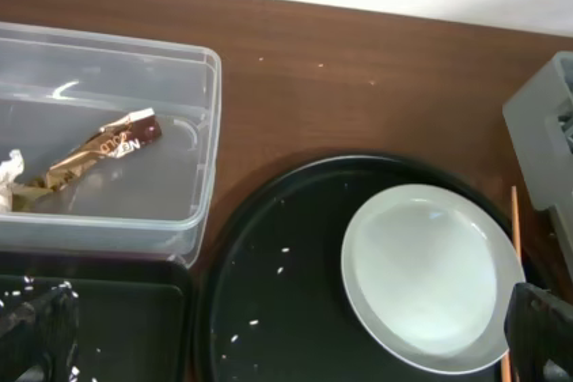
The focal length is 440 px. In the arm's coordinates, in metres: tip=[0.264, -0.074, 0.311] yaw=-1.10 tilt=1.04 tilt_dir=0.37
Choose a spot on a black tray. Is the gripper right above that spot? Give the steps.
Black tray: at (303, 355)
Where the gripper would land: below the picture
Gap right in the picture ≈ 0.066 m
Gap up in the picture ≈ 0.041 m
Picture right, in the arm's axes = (cos(yaw), sin(yaw)) = (cos(-1.10), sin(-1.10)) = (0.454, -0.891)
Picture up, in the arm's axes = (-sin(yaw), cos(yaw)) = (0.891, 0.454)
Move = gap right × picture right + gap up × picture up = 0.066 × (0.454, -0.891) + 0.041 × (0.891, 0.454) = (0.066, -0.040) m
Target = tip + move = (0.264, -0.074) + (0.066, -0.040) = (0.330, -0.114) m
Distance to move = √(0.066² + (-0.040)²) = 0.077 m
Lined up (within 0.02 m)? 0.077 ≥ 0.02, so no
